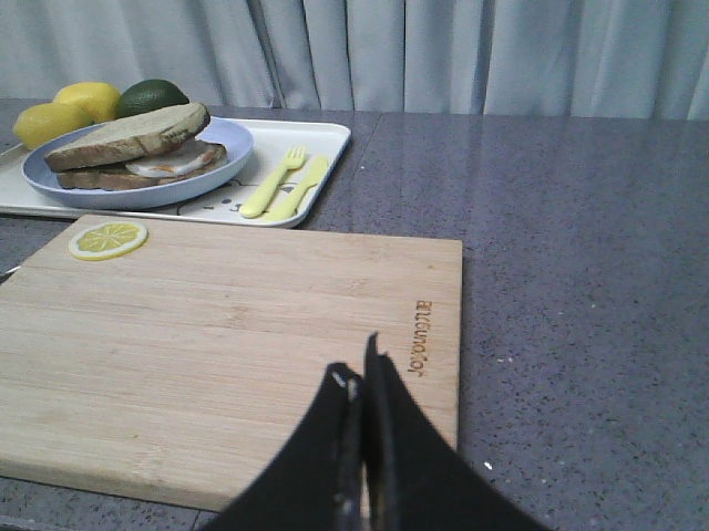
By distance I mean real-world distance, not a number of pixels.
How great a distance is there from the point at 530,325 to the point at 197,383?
0.701 ft

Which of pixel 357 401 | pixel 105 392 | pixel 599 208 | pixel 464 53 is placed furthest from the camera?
pixel 464 53

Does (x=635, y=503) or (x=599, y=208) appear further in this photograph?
(x=599, y=208)

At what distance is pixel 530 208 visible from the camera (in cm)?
50.7

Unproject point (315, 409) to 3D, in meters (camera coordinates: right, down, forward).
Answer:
(-0.006, 0.026, 0.091)

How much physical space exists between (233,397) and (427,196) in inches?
12.02

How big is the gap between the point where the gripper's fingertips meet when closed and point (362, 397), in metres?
0.022

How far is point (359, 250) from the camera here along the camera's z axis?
1.374ft

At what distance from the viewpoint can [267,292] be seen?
14.84 inches

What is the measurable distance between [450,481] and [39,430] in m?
0.279

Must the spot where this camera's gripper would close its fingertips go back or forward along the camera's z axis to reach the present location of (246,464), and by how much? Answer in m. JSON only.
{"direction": "forward", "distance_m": 0.144}

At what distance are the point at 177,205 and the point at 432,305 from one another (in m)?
0.285

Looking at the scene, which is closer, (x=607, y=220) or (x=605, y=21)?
(x=607, y=220)

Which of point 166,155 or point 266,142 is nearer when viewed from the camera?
point 166,155

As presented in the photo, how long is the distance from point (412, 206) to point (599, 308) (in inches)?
7.70

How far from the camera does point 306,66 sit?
758 mm

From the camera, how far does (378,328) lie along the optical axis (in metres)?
0.341

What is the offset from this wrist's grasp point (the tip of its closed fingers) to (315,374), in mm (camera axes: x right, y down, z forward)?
(-23, 37, 192)

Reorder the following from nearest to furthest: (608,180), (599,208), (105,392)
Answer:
(105,392)
(599,208)
(608,180)

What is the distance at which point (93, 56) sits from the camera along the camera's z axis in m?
0.812

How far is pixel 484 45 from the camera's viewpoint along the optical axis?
0.705 metres

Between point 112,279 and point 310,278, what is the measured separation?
144 millimetres

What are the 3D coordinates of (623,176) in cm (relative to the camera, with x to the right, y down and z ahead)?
(27.9, -7.8, 56.3)

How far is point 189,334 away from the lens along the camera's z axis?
342mm

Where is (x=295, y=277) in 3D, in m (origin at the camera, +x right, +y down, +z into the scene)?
(-0.040, 0.018, 0.391)

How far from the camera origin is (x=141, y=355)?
327 millimetres

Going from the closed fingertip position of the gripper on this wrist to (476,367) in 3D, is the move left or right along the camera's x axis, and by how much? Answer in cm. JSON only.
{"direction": "right", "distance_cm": 7.3}
